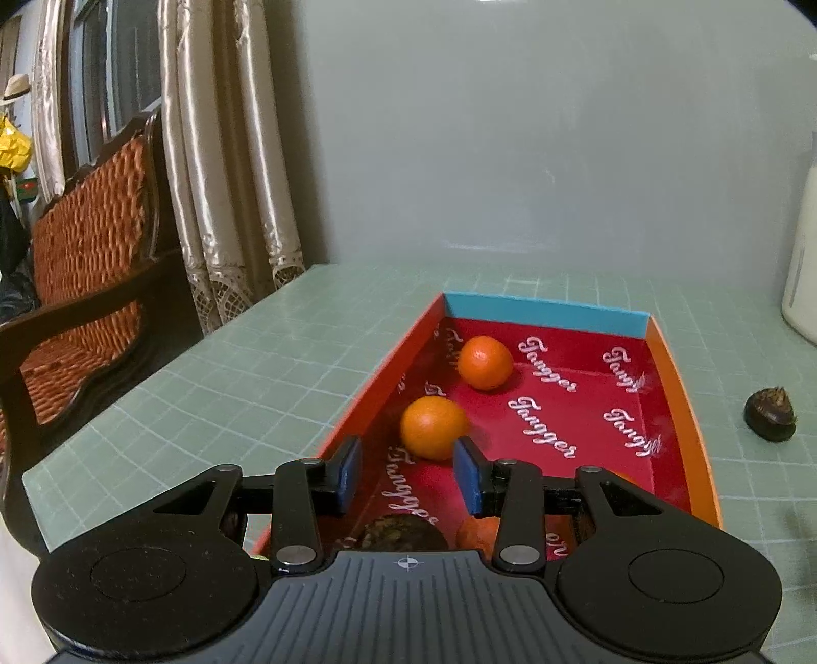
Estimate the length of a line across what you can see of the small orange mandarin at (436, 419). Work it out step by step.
Physical size ≈ 3.6 cm
Edge pixels: (413, 454), (450, 400)
Size in the image = √((450 − 413)² + (454 − 400)²) = 65 px
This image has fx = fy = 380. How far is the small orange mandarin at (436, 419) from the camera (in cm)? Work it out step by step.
Depth = focal length × physical size ÷ size in the image = 380 × 3.6 ÷ 65 = 21.0 cm
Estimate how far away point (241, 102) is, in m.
0.480
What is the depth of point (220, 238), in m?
0.533
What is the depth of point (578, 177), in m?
0.423
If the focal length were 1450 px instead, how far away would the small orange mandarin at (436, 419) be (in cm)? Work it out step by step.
Depth = focal length × physical size ÷ size in the image = 1450 × 3.6 ÷ 65 = 80.3 cm
